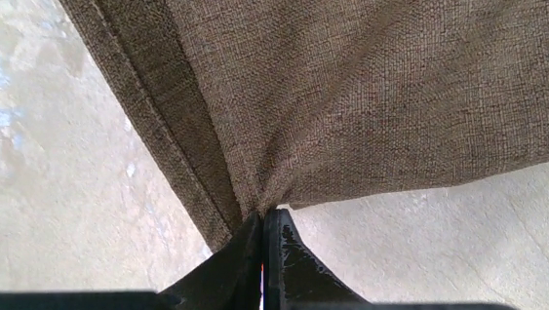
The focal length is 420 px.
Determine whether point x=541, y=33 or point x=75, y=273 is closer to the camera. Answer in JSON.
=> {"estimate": "point x=541, y=33"}
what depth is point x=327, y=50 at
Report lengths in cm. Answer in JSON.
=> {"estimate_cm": 14.5}
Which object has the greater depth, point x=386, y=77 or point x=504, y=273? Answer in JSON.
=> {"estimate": "point x=504, y=273"}
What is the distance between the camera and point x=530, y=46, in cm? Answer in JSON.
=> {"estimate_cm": 13.3}
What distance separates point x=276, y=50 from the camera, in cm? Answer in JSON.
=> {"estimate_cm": 14.5}
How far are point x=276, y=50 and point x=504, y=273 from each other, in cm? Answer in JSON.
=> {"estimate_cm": 13.8}
